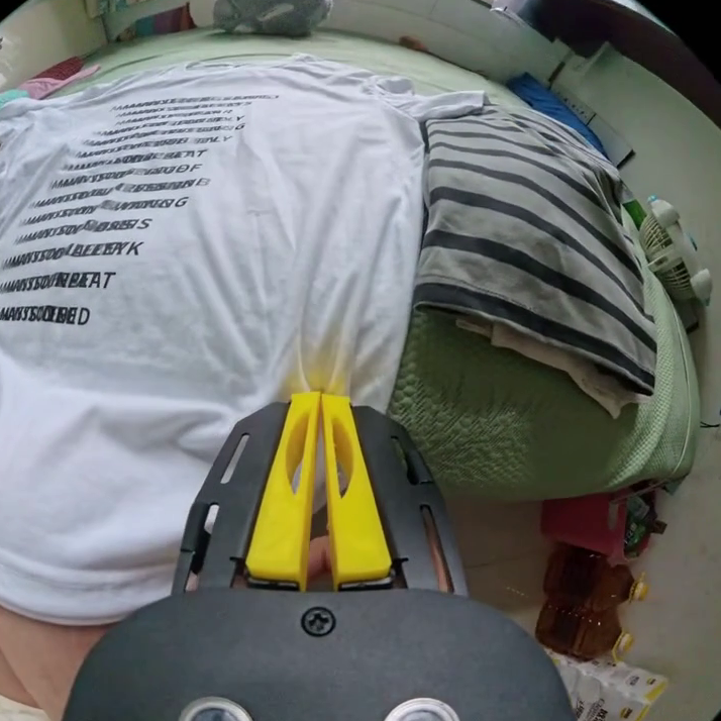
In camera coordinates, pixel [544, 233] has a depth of 17 centimeters.
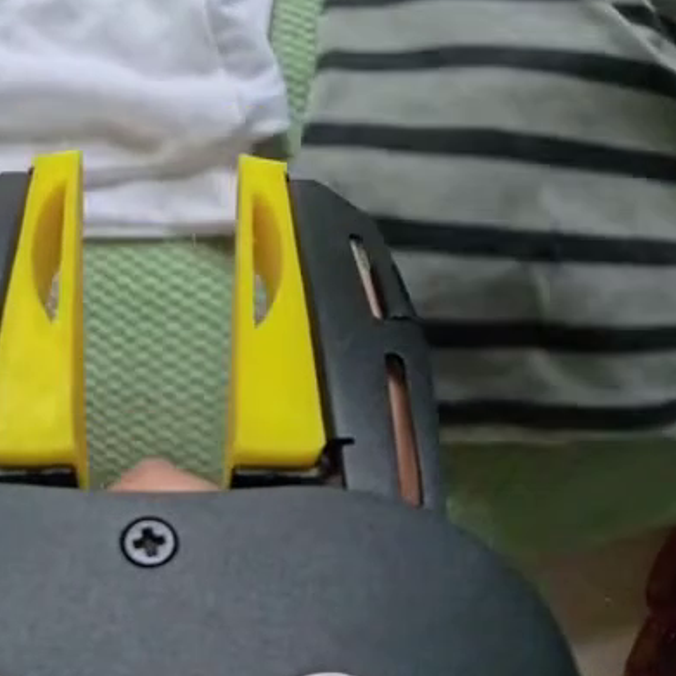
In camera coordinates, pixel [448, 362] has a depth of 20 centimeters.
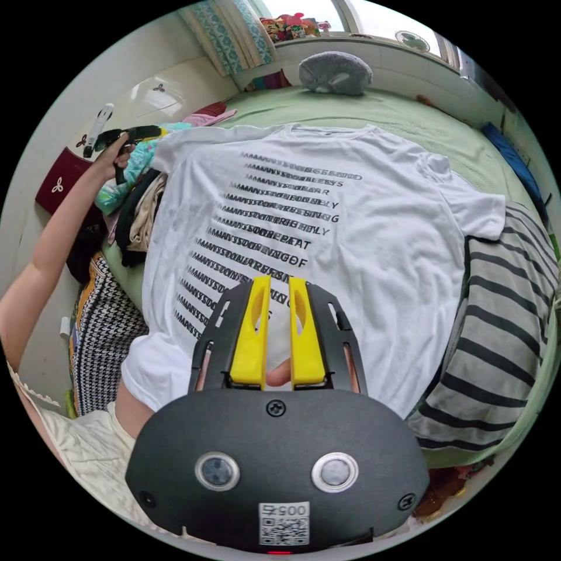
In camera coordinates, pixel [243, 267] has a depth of 24 centimeters.
